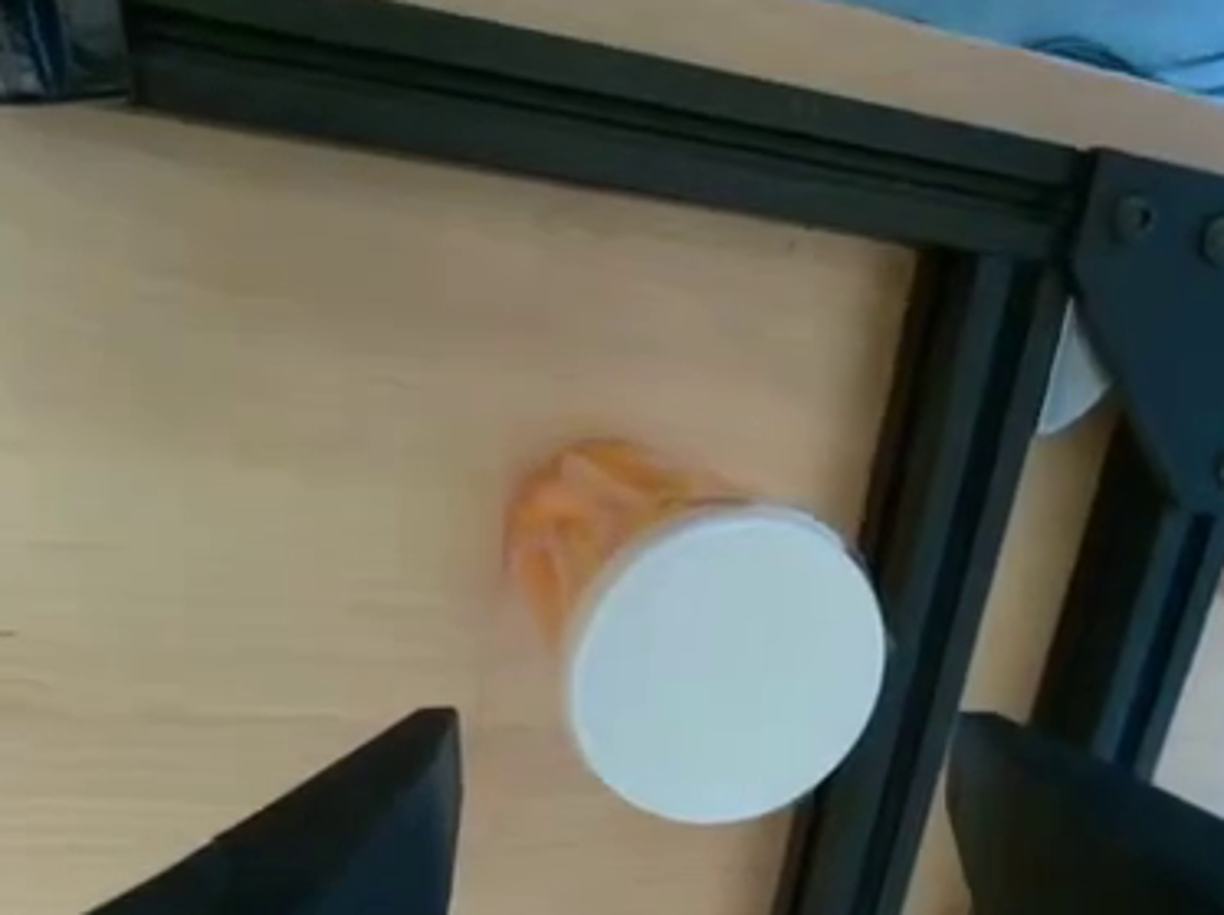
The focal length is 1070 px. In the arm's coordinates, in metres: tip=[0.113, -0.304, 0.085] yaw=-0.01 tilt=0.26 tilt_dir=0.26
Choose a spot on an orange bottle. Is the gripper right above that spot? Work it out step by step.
Orange bottle: pixel (710, 641)
Spot straight below the gripper: (629, 659)
Error right in the image ≈ 0.011 m
Error up in the image ≈ 0.002 m
Image right, in the arm's axes = (cos(yaw), sin(yaw)) = (cos(-0.01), sin(-0.01)) = (1.000, -0.010)
Image up, in the arm's axes = (-sin(yaw), cos(yaw)) = (0.010, 1.000)
Move = error right · image right + error up · image up = 0.011 · (1.000, -0.010) + 0.002 · (0.010, 1.000) = (0.011, 0.002) m
Target = tip + move = (0.113, -0.304) + (0.011, 0.002) = (0.124, -0.302) m
Distance to move = √(0.011² + 0.002²) = 0.011 m
Lined up (within 0.02 m)? 0.011 < 0.02, so yes
